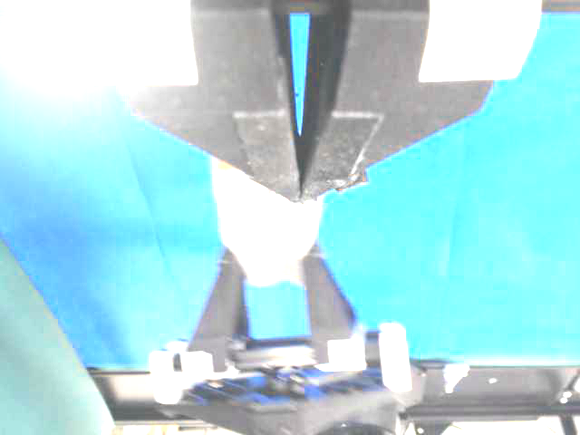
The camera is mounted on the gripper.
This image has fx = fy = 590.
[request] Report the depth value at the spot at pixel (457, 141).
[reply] 47.1 centimeters
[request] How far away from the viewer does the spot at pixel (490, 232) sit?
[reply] 55.4 centimeters
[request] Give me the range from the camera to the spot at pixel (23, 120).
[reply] 46.7 centimeters
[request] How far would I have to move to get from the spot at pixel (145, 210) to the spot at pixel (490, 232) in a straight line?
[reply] 32.3 centimeters
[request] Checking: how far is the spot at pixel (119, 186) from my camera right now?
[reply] 52.1 centimeters
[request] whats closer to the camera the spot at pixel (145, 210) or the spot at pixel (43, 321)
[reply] The spot at pixel (145, 210)
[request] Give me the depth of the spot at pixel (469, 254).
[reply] 57.9 centimeters
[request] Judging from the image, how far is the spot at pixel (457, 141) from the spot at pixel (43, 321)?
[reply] 49.1 centimeters
